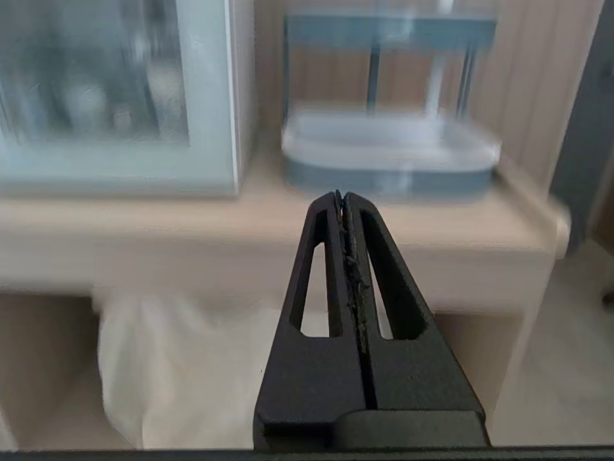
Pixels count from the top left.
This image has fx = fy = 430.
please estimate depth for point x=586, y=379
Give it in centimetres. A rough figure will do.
151 centimetres
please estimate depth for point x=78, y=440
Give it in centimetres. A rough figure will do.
79 centimetres
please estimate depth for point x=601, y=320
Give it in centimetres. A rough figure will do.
177 centimetres
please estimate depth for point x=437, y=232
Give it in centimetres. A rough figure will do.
53 centimetres
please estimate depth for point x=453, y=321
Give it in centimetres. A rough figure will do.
82 centimetres
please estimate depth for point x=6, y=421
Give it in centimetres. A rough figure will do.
74 centimetres
